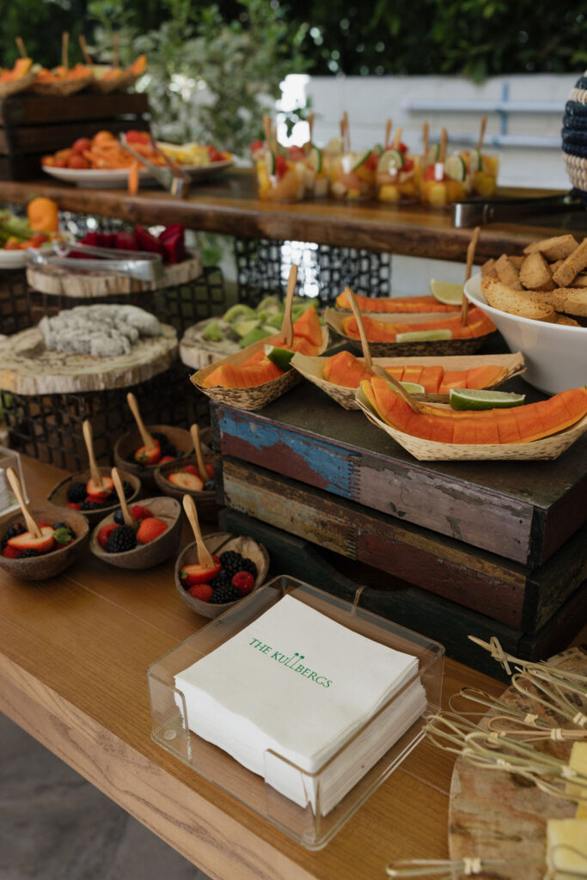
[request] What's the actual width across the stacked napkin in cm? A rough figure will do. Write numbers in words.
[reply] fifteen centimetres
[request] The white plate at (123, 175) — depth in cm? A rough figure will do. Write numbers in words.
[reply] one hundred seventy-seven centimetres
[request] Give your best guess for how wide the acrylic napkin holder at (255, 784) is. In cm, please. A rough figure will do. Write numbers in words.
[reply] twenty-two centimetres
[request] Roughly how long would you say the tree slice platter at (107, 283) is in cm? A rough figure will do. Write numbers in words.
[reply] twenty-three centimetres
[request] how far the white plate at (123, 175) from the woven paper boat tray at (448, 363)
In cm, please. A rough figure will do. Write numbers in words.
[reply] eighty-seven centimetres
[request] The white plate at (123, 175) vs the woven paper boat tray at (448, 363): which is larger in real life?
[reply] the white plate
